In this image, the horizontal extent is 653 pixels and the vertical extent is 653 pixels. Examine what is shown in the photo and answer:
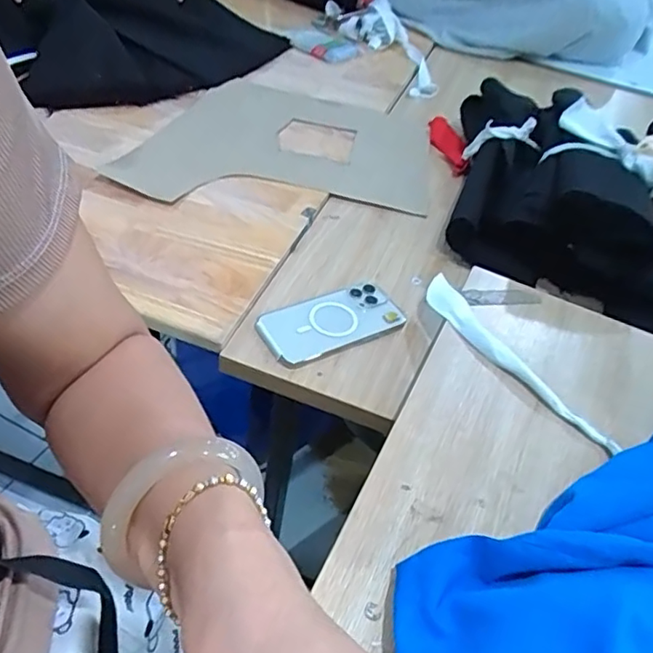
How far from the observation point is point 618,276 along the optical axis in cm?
68.3

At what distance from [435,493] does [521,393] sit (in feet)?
0.502

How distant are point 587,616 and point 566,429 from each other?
0.208m

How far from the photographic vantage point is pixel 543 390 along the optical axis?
0.542 m

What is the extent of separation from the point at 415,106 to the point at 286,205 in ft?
1.539

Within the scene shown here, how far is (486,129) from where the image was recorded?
85.2 cm

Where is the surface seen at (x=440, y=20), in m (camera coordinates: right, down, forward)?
(0.255, -0.686, 1.267)

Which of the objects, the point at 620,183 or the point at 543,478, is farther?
the point at 620,183

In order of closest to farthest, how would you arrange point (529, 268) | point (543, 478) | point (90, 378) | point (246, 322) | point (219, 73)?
point (90, 378) < point (543, 478) < point (246, 322) < point (529, 268) < point (219, 73)

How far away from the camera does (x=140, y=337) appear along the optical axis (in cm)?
33.8

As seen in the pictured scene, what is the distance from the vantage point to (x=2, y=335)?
0.867 feet

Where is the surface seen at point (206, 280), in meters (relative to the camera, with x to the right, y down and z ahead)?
(-0.138, -0.053, 0.645)

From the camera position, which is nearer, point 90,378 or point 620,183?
point 90,378

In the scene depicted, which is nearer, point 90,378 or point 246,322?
point 90,378

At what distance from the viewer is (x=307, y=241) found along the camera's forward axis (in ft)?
2.437

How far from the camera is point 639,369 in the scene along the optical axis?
568 millimetres

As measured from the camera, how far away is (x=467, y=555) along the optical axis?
39.3cm

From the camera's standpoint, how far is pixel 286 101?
977 millimetres

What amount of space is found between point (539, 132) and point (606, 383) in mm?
496

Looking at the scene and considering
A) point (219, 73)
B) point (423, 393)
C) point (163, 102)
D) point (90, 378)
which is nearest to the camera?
point (90, 378)

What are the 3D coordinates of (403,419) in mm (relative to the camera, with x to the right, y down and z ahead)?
(68, 82, 502)

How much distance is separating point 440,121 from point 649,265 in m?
0.472

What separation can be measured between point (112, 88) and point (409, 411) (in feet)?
2.399
